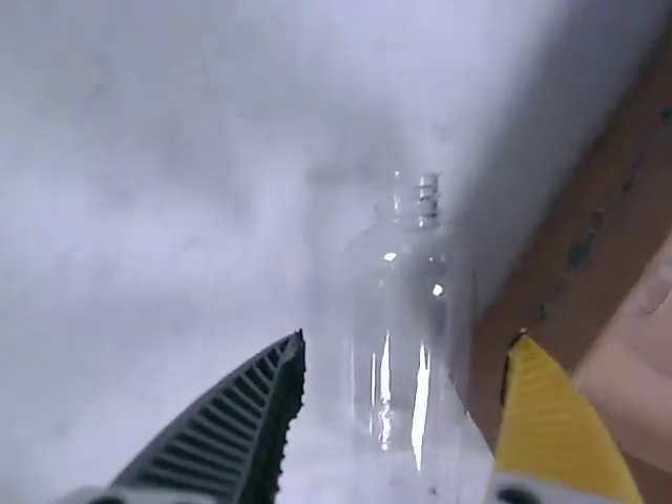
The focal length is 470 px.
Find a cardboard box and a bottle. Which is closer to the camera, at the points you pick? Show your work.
Cardboard box: at (589, 288), depth ≈ 13.3 cm
Bottle: at (406, 294), depth ≈ 17.6 cm
Depths: 13.3 < 17.6
Closer: cardboard box
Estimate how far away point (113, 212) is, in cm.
15.8
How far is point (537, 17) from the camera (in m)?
0.157
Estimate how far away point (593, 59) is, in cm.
16.2
